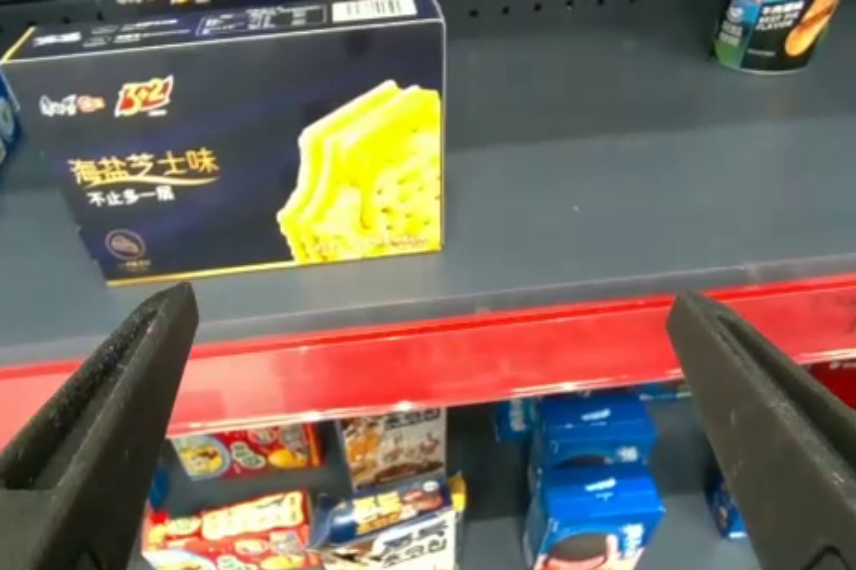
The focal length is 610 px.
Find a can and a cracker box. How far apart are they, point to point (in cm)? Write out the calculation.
Can: at (769, 28), depth ≈ 35.7 cm
Cracker box: at (238, 123), depth ≈ 20.3 cm
Difference across the image ≈ 30.4 cm
Depth difference = 35.7 − 20.3 = 15.4 cm
Straight-line distance = √(difference across the image² + depth difference²) = √(30.4² + 15.4²) = 34.1 cm
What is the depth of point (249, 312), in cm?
23.2
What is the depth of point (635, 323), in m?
0.231
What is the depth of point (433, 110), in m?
0.203
